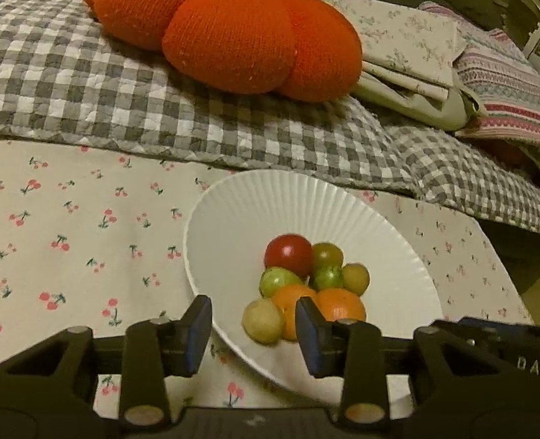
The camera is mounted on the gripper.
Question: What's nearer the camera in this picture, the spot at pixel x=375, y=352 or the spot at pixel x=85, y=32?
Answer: the spot at pixel x=375, y=352

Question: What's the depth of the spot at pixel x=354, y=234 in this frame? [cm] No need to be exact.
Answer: 34 cm

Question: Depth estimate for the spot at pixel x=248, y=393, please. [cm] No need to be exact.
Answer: 22 cm

